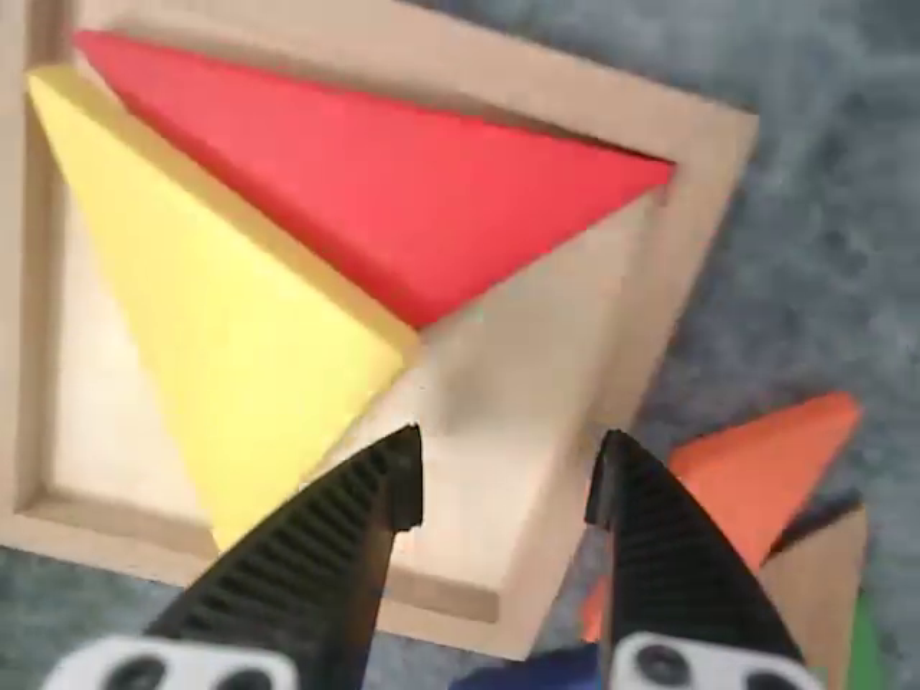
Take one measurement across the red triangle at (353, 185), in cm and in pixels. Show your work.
True size: about 3.0 cm
Endpoints: (335, 266), (374, 97)
Size in the image = sqrt((374 - 335)^2 + (266 - 97)^2) = 173 px
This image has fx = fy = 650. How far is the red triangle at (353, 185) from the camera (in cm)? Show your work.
Depth = focal length * true size / size in the image = 650 * 3.0 / 173 = 11.3 cm
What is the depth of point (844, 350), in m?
0.13
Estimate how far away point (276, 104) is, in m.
0.11
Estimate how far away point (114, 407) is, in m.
0.14
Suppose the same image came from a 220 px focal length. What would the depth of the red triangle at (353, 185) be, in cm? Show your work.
Depth = focal length * true size / size in the image = 220 * 3.0 / 173 = 3.8 cm
